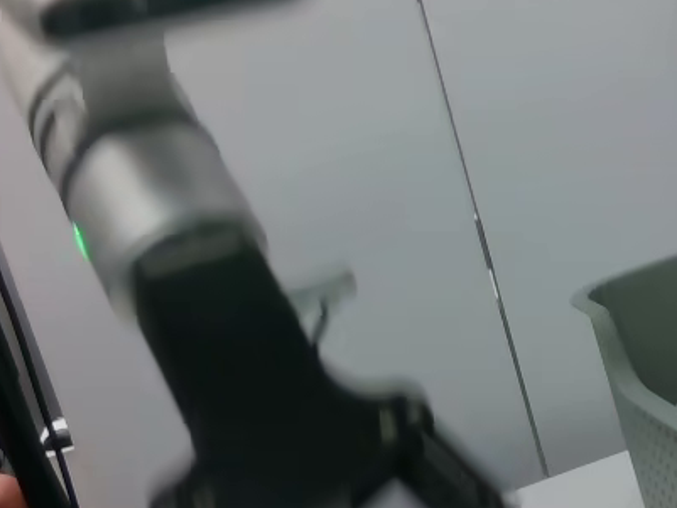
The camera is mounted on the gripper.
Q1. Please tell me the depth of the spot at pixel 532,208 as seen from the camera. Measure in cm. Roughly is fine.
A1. Looks like 87 cm.

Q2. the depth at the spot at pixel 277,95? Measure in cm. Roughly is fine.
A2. Somewhere near 86 cm.

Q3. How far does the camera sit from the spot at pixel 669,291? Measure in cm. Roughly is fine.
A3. Close to 57 cm.

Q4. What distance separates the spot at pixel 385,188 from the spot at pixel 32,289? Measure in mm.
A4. approx 307 mm

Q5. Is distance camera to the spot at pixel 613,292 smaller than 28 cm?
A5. no

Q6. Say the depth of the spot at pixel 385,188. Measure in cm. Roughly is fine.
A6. It's 87 cm away.

